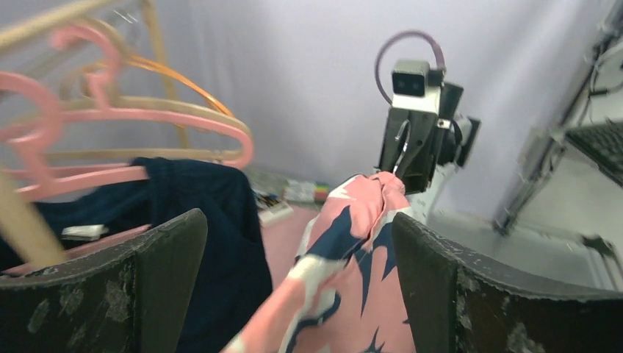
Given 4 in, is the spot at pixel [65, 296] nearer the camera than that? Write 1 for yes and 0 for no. 1
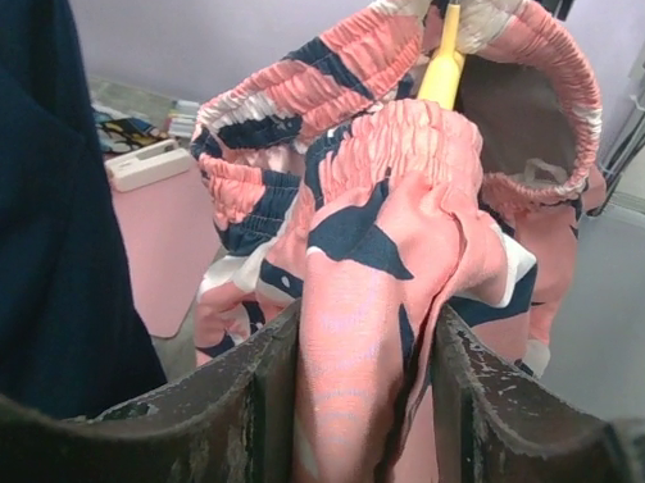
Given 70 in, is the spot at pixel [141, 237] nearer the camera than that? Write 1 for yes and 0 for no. 1
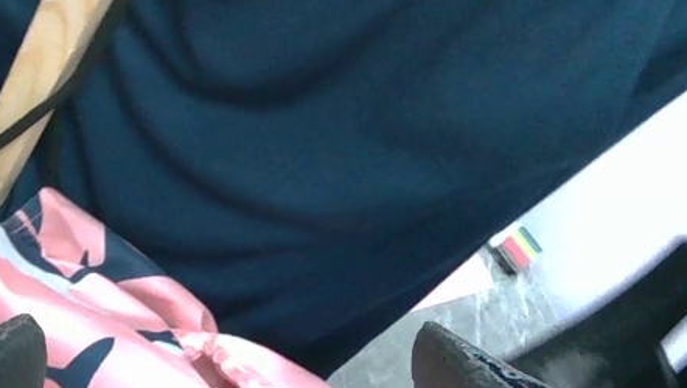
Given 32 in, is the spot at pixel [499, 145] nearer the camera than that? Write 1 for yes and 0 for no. 1
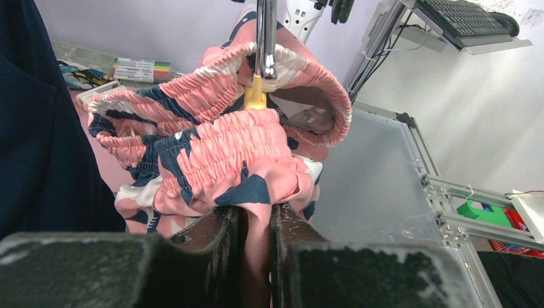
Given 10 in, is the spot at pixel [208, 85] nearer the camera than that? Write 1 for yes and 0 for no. 1
